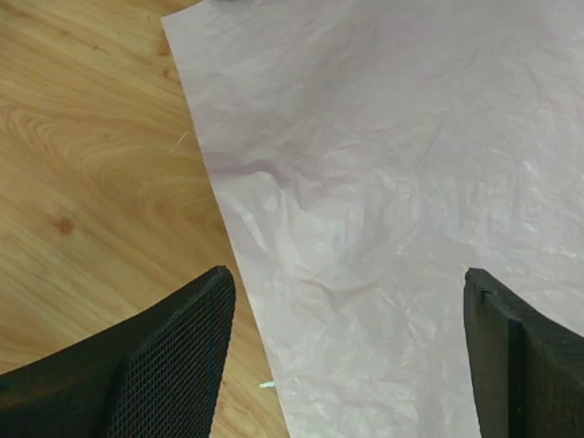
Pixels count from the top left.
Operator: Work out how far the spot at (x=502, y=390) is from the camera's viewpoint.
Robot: ~10.0 centimetres.
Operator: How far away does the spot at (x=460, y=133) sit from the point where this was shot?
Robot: ~38.3 centimetres.
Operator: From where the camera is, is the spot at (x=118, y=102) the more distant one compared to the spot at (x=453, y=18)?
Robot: Yes.
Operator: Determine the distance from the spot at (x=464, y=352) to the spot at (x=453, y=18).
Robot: ~24.1 centimetres.
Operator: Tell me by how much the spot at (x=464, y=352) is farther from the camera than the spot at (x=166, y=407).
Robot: ~24.0 centimetres.
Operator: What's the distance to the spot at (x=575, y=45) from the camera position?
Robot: ~38.0 centimetres.
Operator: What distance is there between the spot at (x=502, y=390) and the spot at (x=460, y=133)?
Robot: ~30.7 centimetres.
